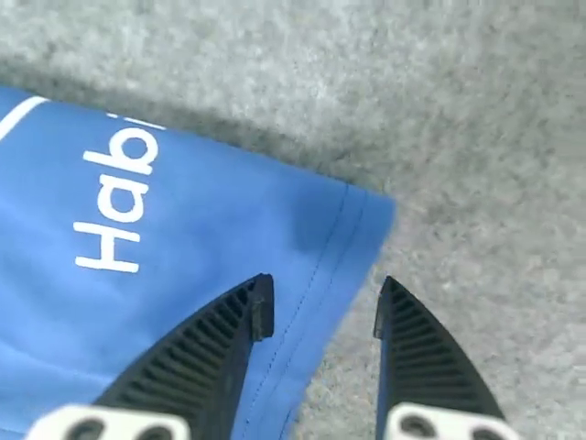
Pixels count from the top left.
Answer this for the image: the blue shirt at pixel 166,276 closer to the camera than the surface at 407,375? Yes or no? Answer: no
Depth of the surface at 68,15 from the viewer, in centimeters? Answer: about 12.8 cm
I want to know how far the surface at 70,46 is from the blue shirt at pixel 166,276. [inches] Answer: about 3.1 in
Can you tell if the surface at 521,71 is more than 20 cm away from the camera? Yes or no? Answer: no
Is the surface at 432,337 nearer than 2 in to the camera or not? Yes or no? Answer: no
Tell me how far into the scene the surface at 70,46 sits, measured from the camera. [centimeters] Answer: about 13.1 cm
